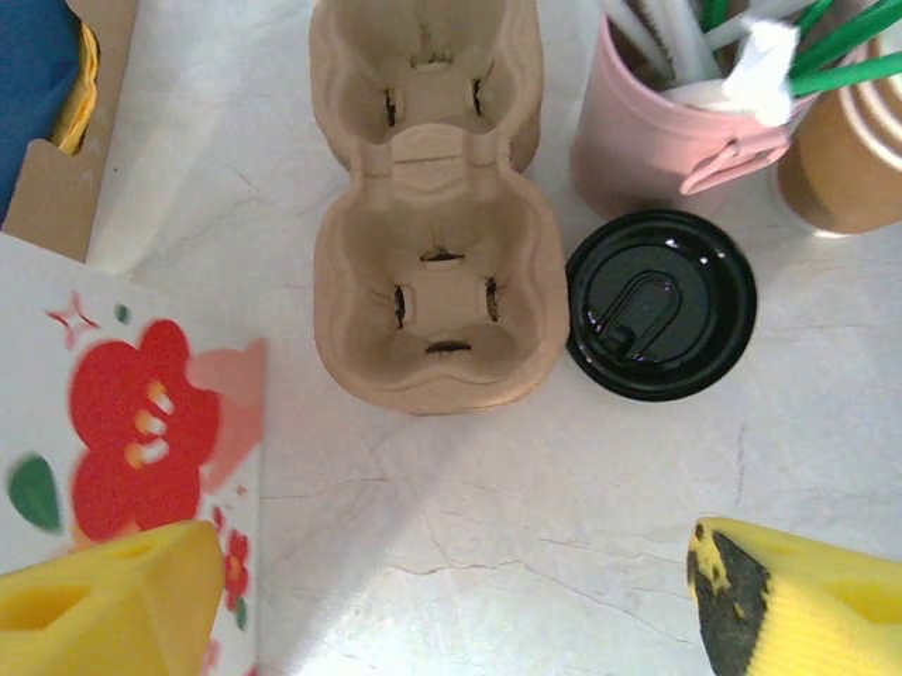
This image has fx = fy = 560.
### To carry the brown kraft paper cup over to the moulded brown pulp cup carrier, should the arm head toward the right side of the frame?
No.

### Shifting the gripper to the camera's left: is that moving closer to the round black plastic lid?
No.

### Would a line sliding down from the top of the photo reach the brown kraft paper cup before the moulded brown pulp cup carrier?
Yes.

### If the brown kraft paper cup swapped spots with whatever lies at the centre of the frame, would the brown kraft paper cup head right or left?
Left.

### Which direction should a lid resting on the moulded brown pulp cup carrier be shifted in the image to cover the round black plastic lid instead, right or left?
Right.

